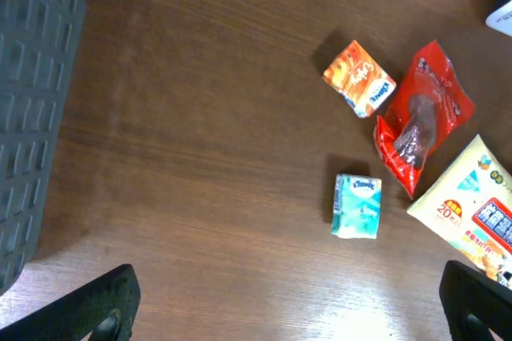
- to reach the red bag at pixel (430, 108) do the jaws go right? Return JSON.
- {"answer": true}
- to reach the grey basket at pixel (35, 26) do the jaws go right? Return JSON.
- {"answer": false}
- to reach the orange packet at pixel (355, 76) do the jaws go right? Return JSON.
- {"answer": true}
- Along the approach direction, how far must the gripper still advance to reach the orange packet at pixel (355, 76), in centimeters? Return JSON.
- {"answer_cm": 29.2}
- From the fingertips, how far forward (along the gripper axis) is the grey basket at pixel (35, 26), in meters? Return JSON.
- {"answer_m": 0.190}
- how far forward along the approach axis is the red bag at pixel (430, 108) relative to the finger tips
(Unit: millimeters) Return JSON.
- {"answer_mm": 293}
